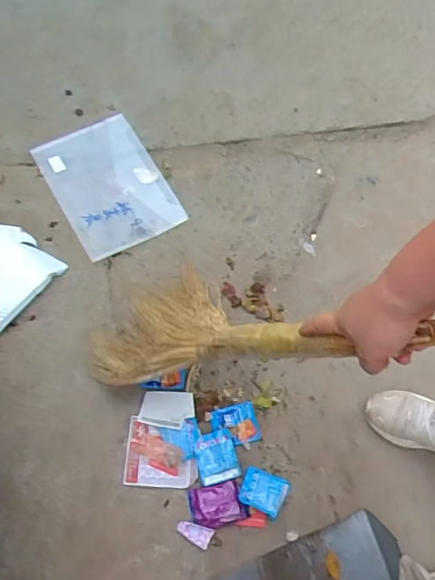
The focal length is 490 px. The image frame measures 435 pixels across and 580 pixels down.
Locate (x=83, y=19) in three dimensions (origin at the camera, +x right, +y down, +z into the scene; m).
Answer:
(-0.363, -0.734, 1.335)

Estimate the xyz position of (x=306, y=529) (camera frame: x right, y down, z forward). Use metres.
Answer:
(0.156, 0.417, 0.860)

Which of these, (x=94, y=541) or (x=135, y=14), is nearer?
(x=94, y=541)

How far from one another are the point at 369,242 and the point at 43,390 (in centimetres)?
69.7

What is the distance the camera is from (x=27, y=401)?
0.891 m

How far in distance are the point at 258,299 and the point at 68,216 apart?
1.518 ft

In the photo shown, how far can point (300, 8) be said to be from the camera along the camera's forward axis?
134.5 cm

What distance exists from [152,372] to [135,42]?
0.934 meters

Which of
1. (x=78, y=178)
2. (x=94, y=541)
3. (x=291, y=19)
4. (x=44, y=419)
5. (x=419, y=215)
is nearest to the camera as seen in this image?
(x=94, y=541)

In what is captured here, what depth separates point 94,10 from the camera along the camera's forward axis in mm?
1378

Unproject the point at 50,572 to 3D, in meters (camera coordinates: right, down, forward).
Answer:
(-0.262, 0.444, 0.779)

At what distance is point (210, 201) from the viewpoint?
1136 mm

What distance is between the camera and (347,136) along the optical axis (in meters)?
1.231

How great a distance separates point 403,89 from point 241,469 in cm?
102.4

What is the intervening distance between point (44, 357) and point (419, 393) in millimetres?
728

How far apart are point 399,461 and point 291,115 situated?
833mm

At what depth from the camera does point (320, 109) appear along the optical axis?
1242mm

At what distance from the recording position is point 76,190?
113.2cm

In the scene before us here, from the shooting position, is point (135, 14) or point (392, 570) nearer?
point (392, 570)

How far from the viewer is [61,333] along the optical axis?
3.187ft

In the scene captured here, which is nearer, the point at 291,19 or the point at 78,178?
the point at 78,178

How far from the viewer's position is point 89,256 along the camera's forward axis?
1.057 m

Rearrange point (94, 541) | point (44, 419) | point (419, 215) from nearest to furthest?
point (94, 541) → point (44, 419) → point (419, 215)
